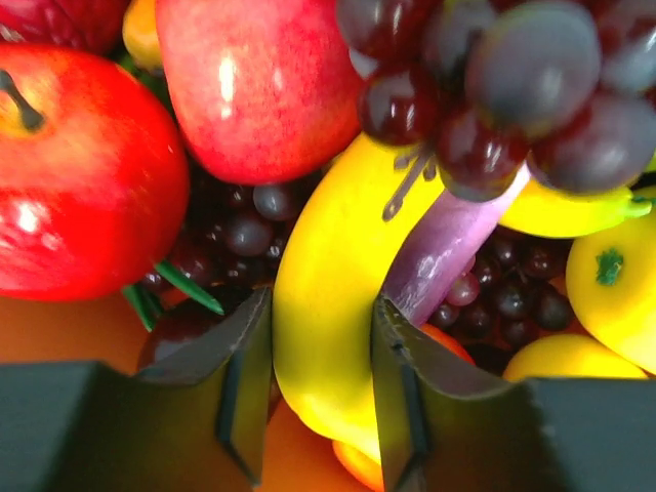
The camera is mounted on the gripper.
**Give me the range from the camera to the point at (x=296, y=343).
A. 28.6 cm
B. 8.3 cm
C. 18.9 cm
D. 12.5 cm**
D.

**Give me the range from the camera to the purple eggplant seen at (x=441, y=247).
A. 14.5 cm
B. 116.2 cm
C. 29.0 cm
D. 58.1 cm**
A.

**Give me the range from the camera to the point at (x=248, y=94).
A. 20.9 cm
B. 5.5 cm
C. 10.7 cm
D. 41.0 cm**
C.

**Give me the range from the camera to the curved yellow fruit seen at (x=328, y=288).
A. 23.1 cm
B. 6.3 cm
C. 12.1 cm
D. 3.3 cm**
C.

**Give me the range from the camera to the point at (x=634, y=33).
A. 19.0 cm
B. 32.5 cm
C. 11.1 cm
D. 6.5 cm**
D.

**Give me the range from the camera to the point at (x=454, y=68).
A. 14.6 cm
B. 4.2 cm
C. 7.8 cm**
C.

